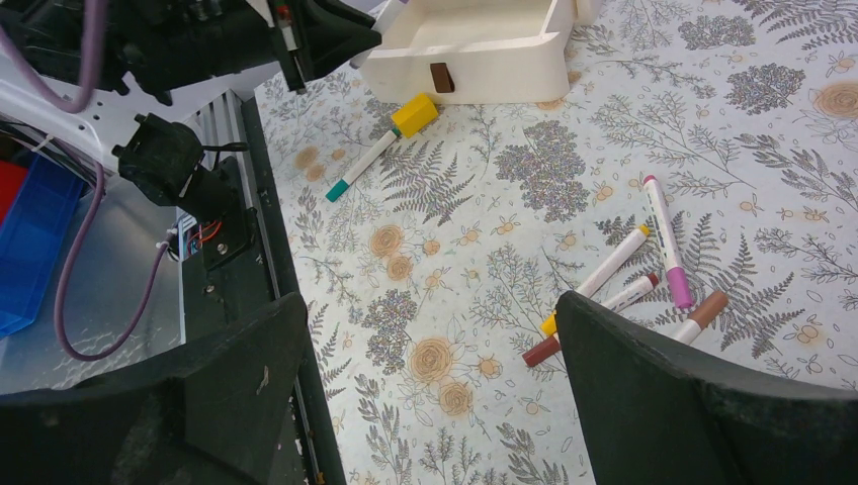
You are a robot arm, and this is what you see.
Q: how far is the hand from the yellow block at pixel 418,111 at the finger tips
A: about 0.419 m
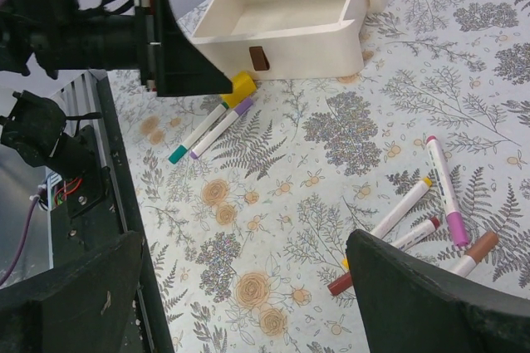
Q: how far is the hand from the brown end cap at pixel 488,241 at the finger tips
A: about 0.271 m
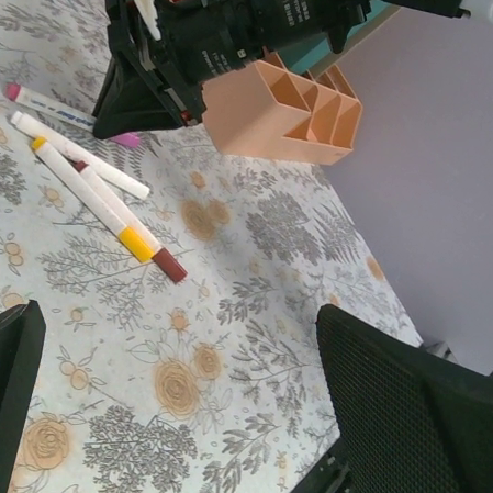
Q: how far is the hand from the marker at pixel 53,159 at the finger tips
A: about 0.236 m
